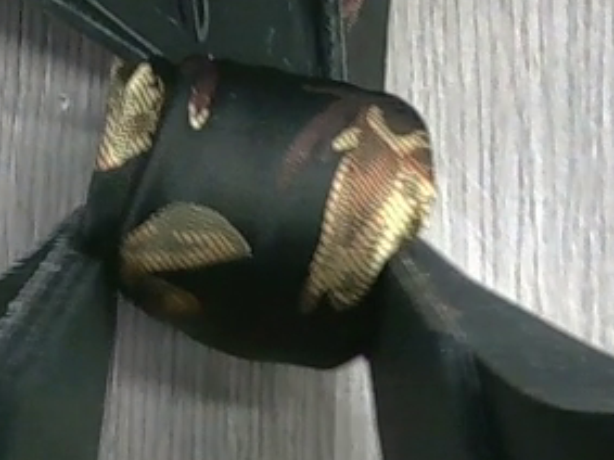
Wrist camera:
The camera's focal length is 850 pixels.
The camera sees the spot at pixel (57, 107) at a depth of 0.158 m.
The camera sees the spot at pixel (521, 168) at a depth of 0.175 m.
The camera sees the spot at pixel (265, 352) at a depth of 0.132 m.
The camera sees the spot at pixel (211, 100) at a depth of 0.123 m.
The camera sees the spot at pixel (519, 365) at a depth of 0.084 m.
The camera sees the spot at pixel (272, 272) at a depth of 0.123 m.
